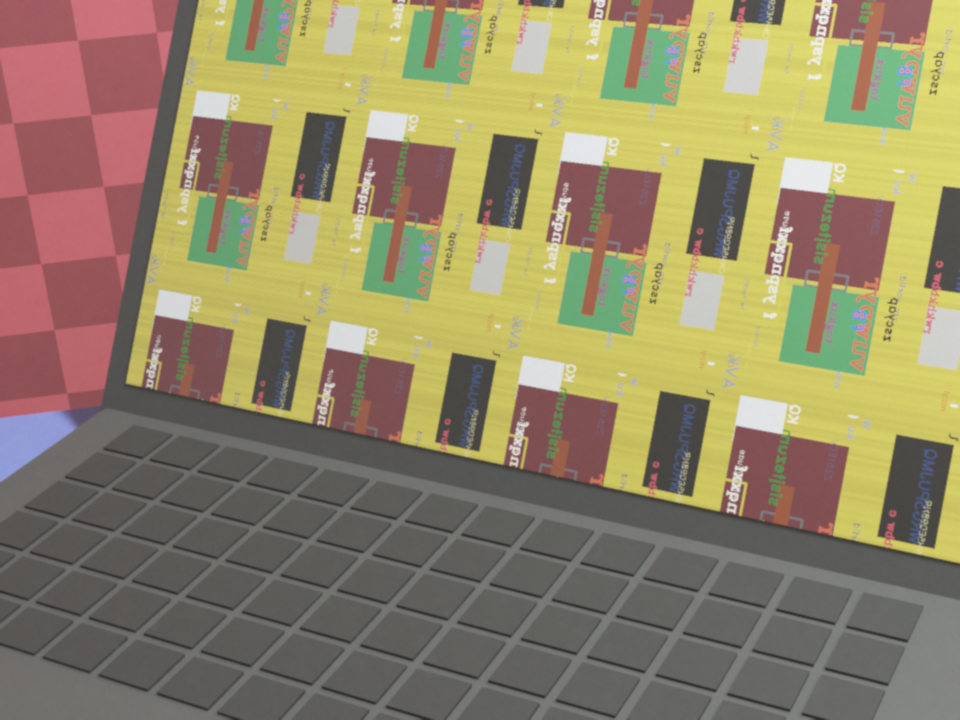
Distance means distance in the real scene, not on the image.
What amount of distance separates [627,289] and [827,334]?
6.1cm

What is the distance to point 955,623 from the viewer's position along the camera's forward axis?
42.3cm

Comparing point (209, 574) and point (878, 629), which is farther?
point (209, 574)

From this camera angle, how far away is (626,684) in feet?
1.335

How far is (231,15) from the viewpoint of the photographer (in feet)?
1.798

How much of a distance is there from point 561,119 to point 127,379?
6.94 inches

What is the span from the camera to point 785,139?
46.2cm

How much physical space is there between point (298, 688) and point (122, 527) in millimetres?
102

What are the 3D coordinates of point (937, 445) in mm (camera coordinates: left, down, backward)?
(-123, 23, -437)

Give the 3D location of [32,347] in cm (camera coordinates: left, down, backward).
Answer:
(22.2, -0.6, -80.6)

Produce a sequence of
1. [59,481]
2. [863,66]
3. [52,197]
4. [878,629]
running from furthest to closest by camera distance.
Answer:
[52,197]
[59,481]
[863,66]
[878,629]

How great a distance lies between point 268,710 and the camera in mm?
406

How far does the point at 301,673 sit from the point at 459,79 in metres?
0.196

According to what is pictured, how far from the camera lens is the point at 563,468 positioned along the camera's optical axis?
48.2 cm

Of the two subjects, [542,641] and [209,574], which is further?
[209,574]

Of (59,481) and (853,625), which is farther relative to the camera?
(59,481)

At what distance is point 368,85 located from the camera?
0.523 meters

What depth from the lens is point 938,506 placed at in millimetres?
435

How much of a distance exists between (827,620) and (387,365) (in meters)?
0.162

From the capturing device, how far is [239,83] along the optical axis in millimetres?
544

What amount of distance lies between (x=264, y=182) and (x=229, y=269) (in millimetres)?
31

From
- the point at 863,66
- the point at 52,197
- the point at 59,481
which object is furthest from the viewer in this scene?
the point at 52,197

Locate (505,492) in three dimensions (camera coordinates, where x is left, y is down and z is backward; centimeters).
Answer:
(-0.8, 4.0, -49.0)
